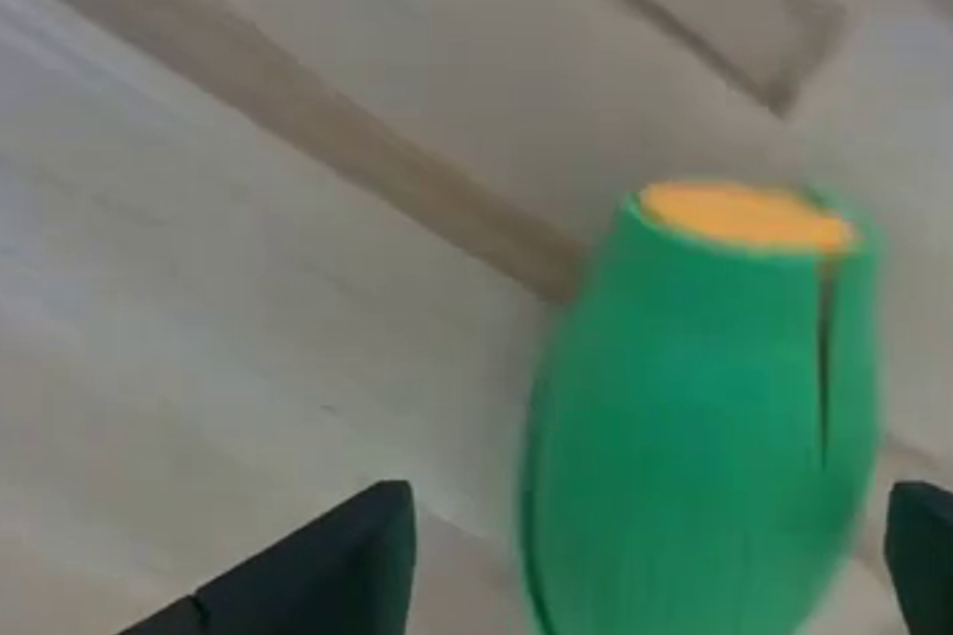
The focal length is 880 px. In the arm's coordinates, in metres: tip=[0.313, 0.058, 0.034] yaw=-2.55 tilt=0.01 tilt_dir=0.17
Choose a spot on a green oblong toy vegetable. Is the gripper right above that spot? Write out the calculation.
Green oblong toy vegetable: pixel (703, 465)
Where the gripper would land: (677, 509)
Offset right in the picture ≈ 0.003 m
Offset up in the picture ≈ 0.006 m
Picture right, in the arm's axes = (cos(yaw), sin(yaw)) = (cos(-2.55), sin(-2.55)) = (-0.830, -0.558)
Picture up, in the arm's axes = (-sin(yaw), cos(yaw)) = (0.558, -0.830)
Move = offset right · picture right + offset up · picture up = 0.003 · (-0.830, -0.558) + 0.006 · (0.558, -0.830) = (0.001, -0.007) m
New position = tip + move = (0.313, 0.058) + (0.001, -0.007) = (0.314, 0.051) m
Length of the move = √(0.001² + (-0.007)²) = 0.007 m
Lined up (within 0.02 m)? 0.007 < 0.02, so yes
